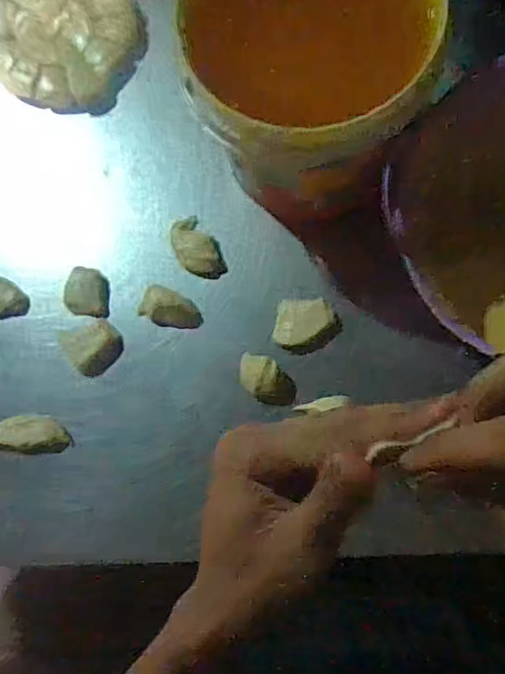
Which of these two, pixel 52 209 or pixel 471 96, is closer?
pixel 471 96

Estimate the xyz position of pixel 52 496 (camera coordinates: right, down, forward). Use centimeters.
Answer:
(-20.5, 16.5, 54.9)

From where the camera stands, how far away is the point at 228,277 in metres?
0.59

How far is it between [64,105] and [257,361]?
0.38m

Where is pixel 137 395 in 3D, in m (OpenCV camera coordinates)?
(-0.122, 0.064, 0.574)

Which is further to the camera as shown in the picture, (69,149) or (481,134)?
(69,149)

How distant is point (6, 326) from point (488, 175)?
53.1 cm

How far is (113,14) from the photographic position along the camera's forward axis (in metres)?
0.67

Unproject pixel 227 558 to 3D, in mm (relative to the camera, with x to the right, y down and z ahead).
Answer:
(-11, 96, 223)

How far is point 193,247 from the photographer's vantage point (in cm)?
58.8

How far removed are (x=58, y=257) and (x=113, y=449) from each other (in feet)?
0.72

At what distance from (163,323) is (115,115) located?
252 millimetres

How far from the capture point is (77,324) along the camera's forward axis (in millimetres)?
588

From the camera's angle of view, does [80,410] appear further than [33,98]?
No

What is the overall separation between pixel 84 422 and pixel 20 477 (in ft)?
0.27

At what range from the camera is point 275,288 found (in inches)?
22.82

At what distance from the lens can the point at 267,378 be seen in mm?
524

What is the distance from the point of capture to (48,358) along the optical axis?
58.6 cm

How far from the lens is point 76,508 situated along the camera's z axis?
1.806ft

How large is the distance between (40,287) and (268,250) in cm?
25.1

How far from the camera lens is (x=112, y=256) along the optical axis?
0.60 meters
